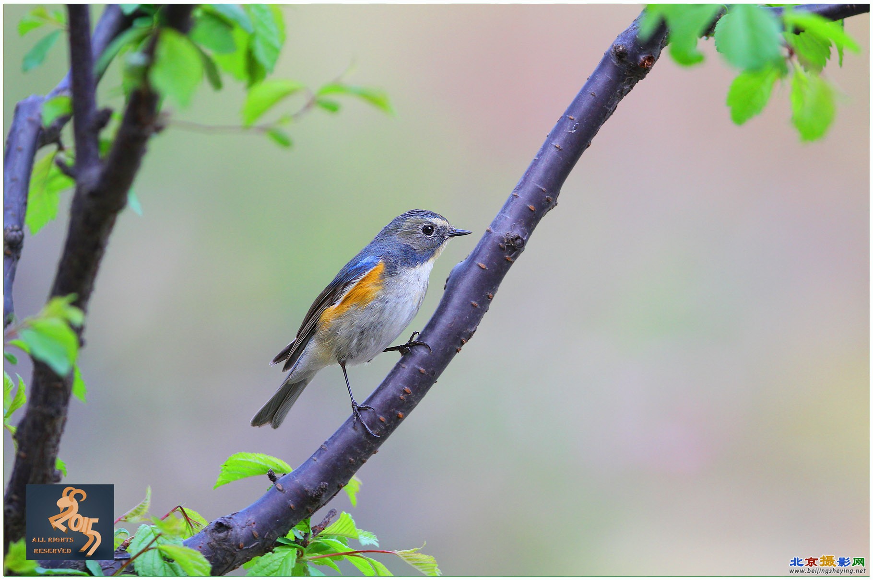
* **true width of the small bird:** 5.2 centimeters
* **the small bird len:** 12.3 centimeters
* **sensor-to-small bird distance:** 36.9 centimeters
